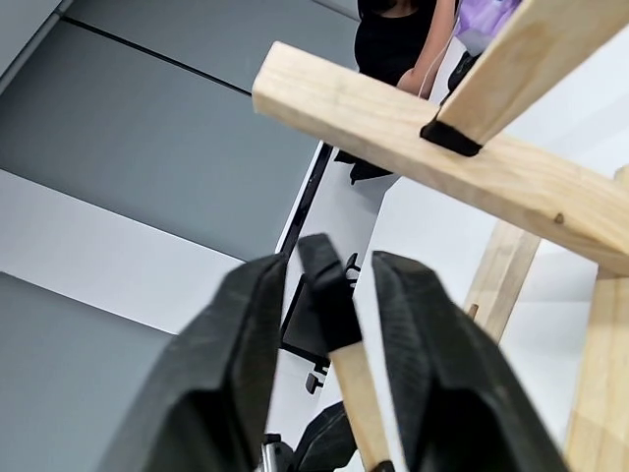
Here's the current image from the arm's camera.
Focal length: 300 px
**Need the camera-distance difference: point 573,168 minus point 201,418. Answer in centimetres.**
8.9cm.

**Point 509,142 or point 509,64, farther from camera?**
Point 509,142.

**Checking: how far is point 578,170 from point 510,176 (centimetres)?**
3.4cm.

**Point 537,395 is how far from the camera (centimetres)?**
19.3cm.

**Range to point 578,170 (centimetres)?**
14.1cm.

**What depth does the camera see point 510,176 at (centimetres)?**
14.0cm.

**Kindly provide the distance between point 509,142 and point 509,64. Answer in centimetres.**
5.4cm.

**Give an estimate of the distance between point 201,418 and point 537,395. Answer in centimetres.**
22.4cm.

